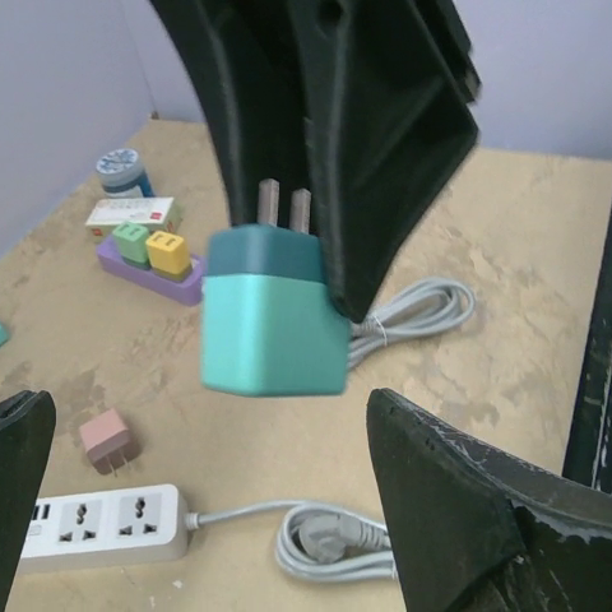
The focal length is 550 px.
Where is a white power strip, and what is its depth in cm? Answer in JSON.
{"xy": [106, 528], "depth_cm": 42.2}
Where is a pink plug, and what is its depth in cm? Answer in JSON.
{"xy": [110, 443], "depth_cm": 48.2}
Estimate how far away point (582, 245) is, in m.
0.561
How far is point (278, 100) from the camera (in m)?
0.184
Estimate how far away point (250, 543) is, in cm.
42.3
